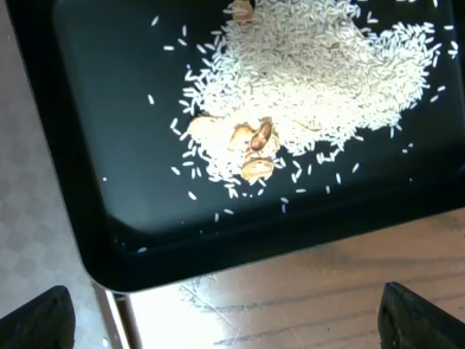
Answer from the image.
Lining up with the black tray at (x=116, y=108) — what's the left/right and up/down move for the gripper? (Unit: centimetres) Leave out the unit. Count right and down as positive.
(-6.4, -1.2)

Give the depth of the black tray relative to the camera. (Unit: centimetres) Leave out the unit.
23.8

